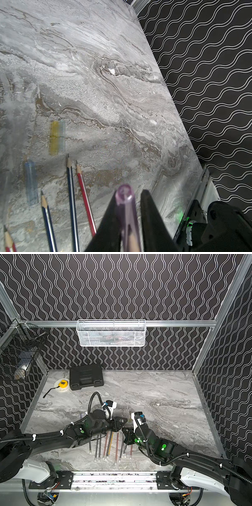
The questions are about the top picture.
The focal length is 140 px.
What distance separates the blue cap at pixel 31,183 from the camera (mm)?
180
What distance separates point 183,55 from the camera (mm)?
531
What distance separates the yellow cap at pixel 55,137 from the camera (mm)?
212
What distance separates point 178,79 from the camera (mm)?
565
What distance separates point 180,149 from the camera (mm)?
468
